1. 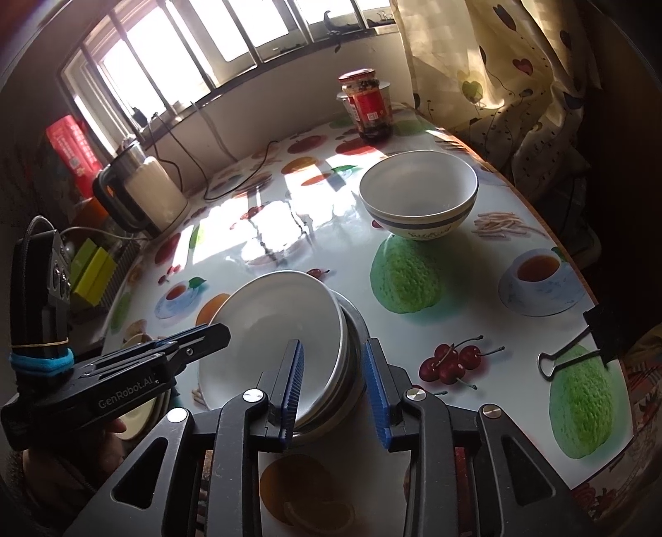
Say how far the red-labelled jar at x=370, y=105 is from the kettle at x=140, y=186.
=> It's about 49.6 centimetres.
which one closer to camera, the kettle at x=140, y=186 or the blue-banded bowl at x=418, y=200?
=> The blue-banded bowl is closer to the camera.
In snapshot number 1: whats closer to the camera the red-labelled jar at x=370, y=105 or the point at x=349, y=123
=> It's the red-labelled jar at x=370, y=105.
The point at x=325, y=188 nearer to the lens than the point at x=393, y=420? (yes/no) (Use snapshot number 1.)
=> no
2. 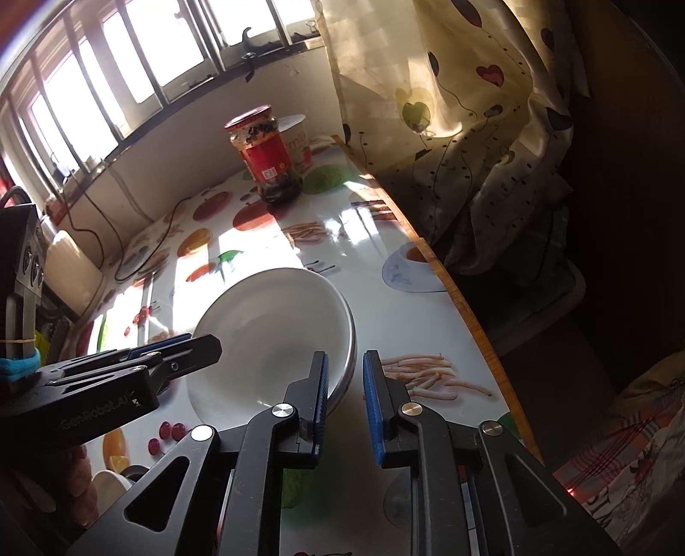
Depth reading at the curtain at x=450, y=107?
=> Maybe 30.4 centimetres.
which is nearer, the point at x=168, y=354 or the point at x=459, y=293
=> The point at x=168, y=354 sits closer.
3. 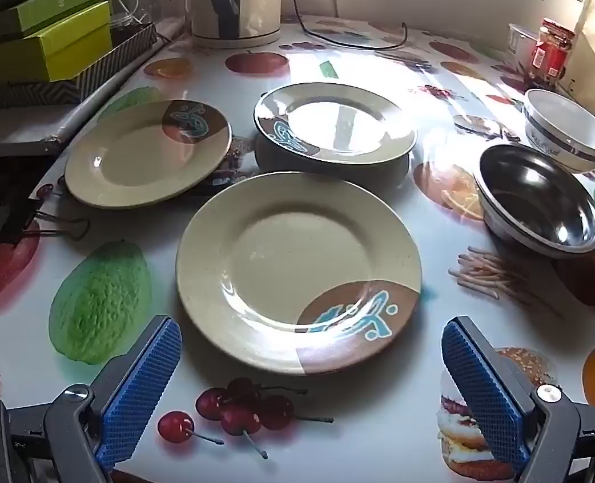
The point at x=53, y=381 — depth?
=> The camera is 15.8 centimetres from the point at x=53, y=381.
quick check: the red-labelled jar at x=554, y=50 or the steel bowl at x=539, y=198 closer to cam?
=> The steel bowl, by the look of it.
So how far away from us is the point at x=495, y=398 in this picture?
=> Close to 7.2 centimetres.
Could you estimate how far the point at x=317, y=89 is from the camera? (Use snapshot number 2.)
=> Looks like 42.2 centimetres.
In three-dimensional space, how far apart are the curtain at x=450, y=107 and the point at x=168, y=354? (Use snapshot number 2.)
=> 44.7 centimetres
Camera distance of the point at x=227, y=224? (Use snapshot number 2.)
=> Depth: 36.0 centimetres.
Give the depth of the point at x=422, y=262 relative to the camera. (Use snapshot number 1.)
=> Looks like 22.7 centimetres.
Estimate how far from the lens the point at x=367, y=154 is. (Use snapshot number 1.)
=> I'd say 38.6 centimetres.
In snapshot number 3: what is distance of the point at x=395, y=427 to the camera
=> 15.8 centimetres.
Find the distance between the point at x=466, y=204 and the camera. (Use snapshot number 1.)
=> The point at x=466, y=204 sits about 17.2 centimetres away.
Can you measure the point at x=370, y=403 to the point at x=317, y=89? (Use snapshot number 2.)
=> I get 56.7 centimetres.
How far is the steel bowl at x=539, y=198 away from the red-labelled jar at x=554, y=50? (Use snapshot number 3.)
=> Roughly 36.2 centimetres in a straight line.
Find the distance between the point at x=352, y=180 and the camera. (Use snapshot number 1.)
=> Somewhere near 34.9 centimetres.
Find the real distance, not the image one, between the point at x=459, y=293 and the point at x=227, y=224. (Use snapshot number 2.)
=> 32.7 centimetres
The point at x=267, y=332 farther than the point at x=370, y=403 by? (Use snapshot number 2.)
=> It's 8.0 centimetres farther away.
